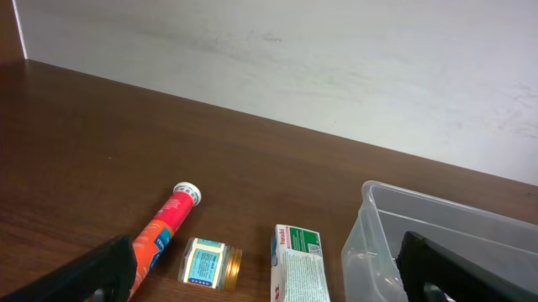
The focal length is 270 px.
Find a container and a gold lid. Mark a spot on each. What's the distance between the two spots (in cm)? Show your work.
Container: at (210, 265), depth ≈ 23.6 cm
Gold lid: at (236, 254), depth ≈ 25.2 cm
Difference in the image plane ≈ 2.1 cm
Depth difference = 25.2 − 23.6 = 1.6 cm
Distance = √(difference in the image plane² + depth difference²) = √(2.1² + 1.6²) = 2.6 cm
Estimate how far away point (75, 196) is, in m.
0.307
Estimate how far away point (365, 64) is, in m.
0.553
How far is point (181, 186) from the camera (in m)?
0.317
